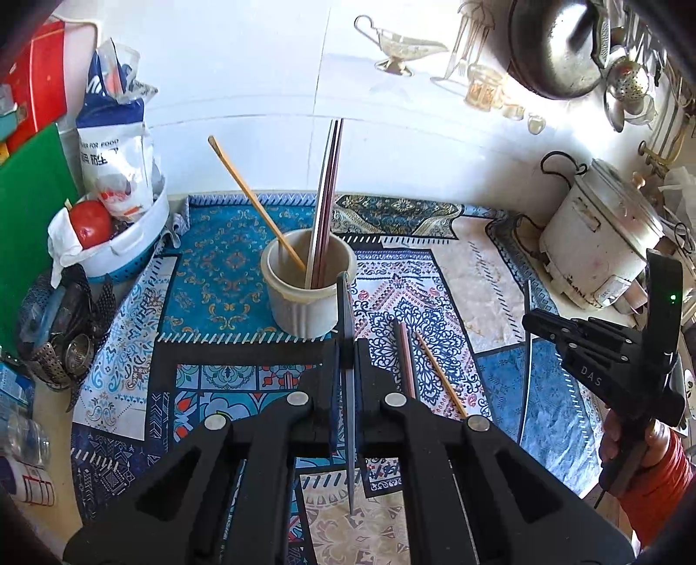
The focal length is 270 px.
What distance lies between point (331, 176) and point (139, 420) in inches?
13.41

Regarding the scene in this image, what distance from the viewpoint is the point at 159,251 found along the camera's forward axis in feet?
1.128

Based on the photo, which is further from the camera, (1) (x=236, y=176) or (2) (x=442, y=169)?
(2) (x=442, y=169)

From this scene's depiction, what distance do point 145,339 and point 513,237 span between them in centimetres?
69.5

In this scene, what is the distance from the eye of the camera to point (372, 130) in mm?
351

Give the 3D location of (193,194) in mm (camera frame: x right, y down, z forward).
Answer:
(-256, -142, 373)

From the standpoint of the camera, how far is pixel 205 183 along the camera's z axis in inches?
14.59

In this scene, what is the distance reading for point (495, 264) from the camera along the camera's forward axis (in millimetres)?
453

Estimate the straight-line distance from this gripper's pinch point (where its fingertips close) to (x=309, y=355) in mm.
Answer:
176

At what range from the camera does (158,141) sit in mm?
290

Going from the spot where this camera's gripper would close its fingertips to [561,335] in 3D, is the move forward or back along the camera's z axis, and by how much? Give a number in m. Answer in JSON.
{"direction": "forward", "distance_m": 0.034}

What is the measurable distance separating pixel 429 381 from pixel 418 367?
0.074 ft

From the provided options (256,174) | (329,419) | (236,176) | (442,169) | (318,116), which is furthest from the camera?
(442,169)

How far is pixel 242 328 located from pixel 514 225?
549 millimetres

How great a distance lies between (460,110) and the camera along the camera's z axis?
329 millimetres

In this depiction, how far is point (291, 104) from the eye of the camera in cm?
30.3

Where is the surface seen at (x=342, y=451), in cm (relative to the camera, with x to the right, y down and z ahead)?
(-0.6, 17.2, 22.9)

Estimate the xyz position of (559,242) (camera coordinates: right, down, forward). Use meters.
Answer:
(0.439, -0.078, 0.426)

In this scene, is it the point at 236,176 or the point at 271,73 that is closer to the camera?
the point at 236,176

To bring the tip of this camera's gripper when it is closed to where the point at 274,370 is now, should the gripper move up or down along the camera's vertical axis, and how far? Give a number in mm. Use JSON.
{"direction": "down", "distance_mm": 64}

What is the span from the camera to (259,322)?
30.6 centimetres

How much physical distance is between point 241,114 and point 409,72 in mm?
240

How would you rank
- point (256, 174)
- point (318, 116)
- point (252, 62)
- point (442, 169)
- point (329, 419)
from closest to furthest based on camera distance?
point (329, 419)
point (252, 62)
point (318, 116)
point (256, 174)
point (442, 169)

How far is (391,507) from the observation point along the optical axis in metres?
0.193

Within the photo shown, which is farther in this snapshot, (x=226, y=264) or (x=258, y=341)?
(x=226, y=264)

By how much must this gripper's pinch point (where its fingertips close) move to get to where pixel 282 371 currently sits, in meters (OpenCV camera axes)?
(-0.072, 0.065, 0.142)

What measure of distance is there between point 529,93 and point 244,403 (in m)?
0.611
